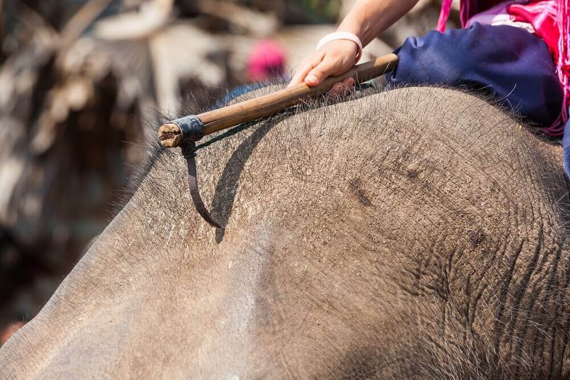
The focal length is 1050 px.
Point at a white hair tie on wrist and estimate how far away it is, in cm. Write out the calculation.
Location: (342, 37)
Edges: (321, 38), (361, 44)
Size in pixels = √((361 − 321)² + (44 − 38)²) = 40 px
Actual size ≈ 6.7 cm
Distance = focal length × actual size / size in pixels = 1050 × 6.7 / 40 = 175.9 cm
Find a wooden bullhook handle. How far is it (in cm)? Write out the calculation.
Location: (275, 101)
Edges: (160, 139), (396, 60)
Size in pixels = √((396 − 160)² + (139 − 60)²) = 249 px
Actual size ≈ 37.1 cm
Distance = focal length × actual size / size in pixels = 1050 × 37.1 / 249 = 156.4 cm
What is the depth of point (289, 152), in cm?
151.5
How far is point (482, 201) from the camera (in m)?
1.508
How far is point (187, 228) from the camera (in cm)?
153.1
